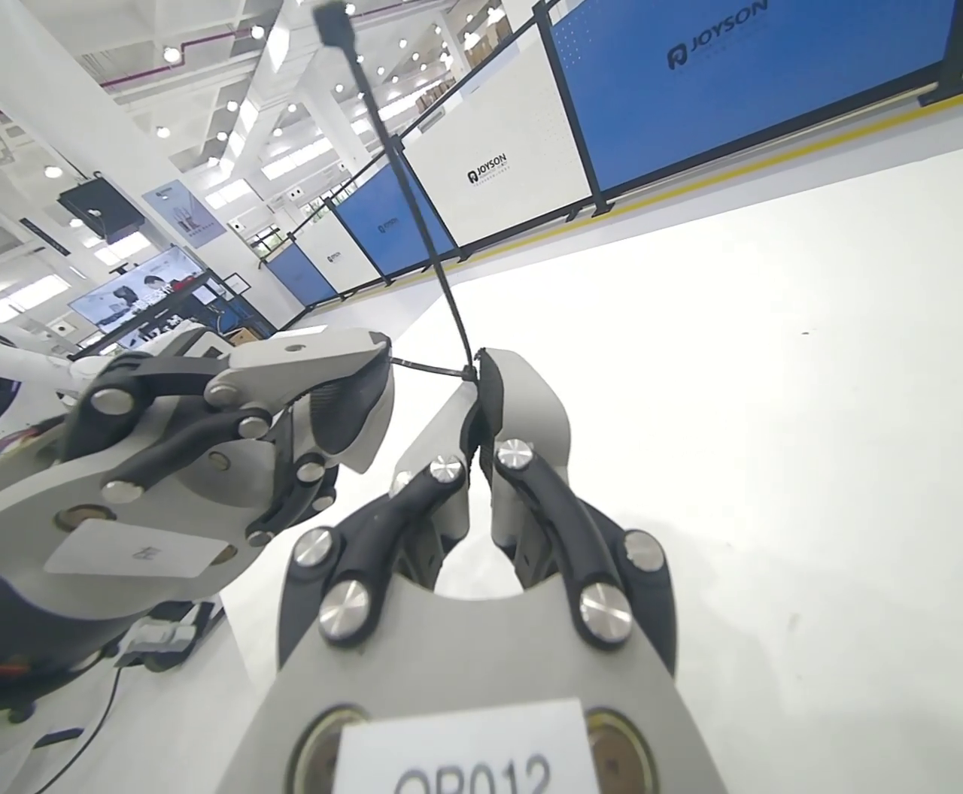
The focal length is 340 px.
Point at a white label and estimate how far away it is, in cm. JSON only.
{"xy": [533, 748], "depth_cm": 4.2}
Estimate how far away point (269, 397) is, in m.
0.109
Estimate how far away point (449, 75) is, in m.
5.295
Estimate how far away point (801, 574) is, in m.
0.145
